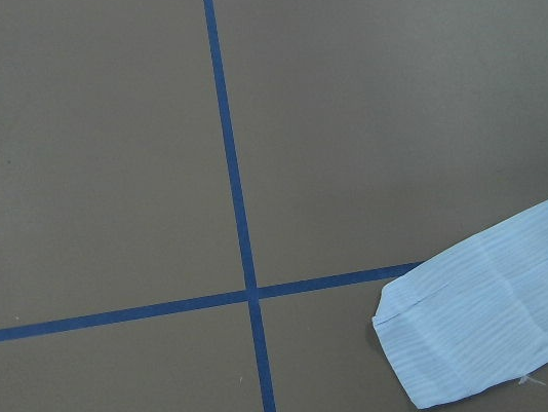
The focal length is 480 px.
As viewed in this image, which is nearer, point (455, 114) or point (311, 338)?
point (311, 338)

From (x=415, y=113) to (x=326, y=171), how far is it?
11.3cm

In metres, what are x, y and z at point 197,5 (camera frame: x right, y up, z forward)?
(-0.083, 0.218, 0.514)

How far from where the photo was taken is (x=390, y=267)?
1.451ft

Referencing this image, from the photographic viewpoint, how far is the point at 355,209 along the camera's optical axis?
456mm

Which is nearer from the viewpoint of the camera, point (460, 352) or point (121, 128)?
point (460, 352)

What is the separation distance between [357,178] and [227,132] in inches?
5.36

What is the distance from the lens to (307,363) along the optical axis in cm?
41.4

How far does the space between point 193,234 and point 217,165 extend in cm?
7.1

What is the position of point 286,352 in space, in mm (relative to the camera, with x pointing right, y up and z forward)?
(11, -127, 416)

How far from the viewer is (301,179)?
0.462 m

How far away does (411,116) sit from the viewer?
19.18 inches

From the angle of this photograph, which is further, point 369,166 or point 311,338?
point 369,166

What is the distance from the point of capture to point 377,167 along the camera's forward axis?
1.540ft

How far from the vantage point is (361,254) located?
0.444 m

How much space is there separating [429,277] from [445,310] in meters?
0.031

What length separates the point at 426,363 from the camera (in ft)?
1.367

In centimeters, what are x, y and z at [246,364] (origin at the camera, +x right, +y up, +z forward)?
(-2.3, -13.5, 41.1)

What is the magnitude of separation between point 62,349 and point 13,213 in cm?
13.4

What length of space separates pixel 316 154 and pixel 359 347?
184 millimetres

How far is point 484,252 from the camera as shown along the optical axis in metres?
0.449
